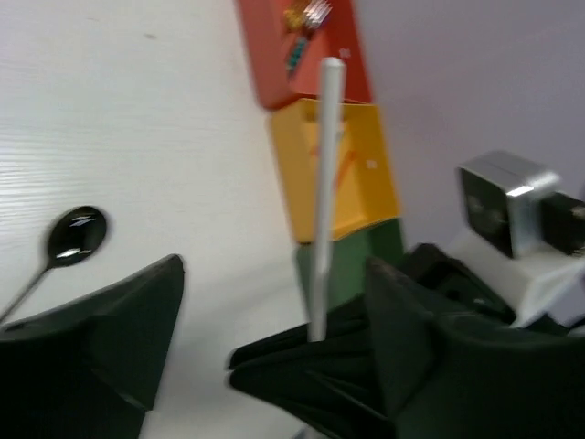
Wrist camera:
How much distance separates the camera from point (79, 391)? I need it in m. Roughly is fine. Seen from the camera, point (79, 391) lies at a depth of 0.07 meters.
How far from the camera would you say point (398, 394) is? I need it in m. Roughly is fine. From where the picture was taken, point (398, 394) is about 0.10 meters away.
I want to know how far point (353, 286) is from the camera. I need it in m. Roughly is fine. The estimated depth of point (353, 286) from the camera is 0.57 meters.
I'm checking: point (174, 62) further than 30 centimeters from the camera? yes
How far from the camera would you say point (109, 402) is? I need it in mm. Point (109, 402) sits 87 millimeters from the camera.
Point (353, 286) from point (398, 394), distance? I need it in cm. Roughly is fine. Measured point to point, point (353, 286) and point (398, 394) are 48 centimeters apart.
